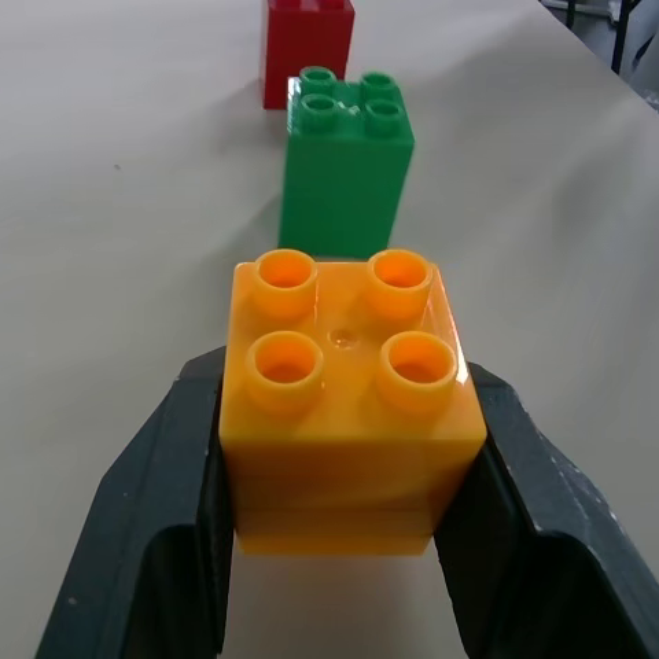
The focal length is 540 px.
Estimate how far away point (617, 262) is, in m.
0.16
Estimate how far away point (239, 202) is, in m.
0.17
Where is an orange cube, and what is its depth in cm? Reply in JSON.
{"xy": [342, 400], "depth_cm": 6.9}
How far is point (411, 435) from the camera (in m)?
0.07
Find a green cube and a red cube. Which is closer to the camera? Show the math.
Green cube: at (345, 162), depth ≈ 13.6 cm
Red cube: at (306, 54), depth ≈ 20.1 cm
Comparison: 13.6 < 20.1
Closer: green cube
